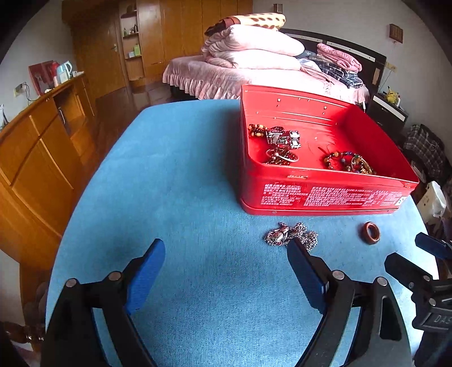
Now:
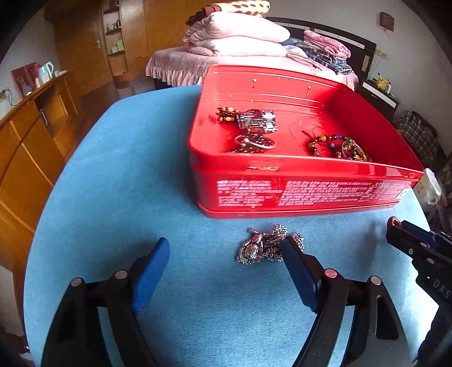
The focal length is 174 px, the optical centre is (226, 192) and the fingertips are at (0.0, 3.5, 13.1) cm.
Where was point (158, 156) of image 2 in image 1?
[199, 162]
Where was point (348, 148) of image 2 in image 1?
[356, 163]
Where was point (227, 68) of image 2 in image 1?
[255, 87]
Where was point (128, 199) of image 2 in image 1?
[175, 197]
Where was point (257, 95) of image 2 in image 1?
[279, 113]
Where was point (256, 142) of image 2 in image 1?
[284, 156]
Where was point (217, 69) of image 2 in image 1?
[247, 88]
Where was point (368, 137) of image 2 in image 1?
[373, 153]
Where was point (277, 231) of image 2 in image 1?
[298, 227]
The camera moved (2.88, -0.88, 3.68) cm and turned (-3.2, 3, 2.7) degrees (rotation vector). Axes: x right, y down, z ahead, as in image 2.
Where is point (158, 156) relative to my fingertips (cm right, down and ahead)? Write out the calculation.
Same point in image 1: (199, 162)
Lens distortion: too large to triangulate
Depth ≈ 18.6 cm
Right of the camera ≈ -7.7 cm
Down from the camera ≈ -4.1 cm
From the fingertips = (right, down, depth) - fingertips = (-7.7, -4.1, 18.6) - (0.0, 3.5, 13.1) = (-7.7, -7.6, 5.5) cm
Between the fingers? no
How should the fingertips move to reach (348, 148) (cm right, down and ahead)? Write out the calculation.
Same point in image 1: (356, 163)
Lens distortion: too large to triangulate
Depth ≈ 17.4 cm
Right of the camera ≈ 15.4 cm
Down from the camera ≈ -5.5 cm
From the fingertips = (right, down, depth) - fingertips = (15.4, -5.5, 17.4) - (0.0, 3.5, 13.1) = (15.4, -9.0, 4.3) cm
Between the fingers? no
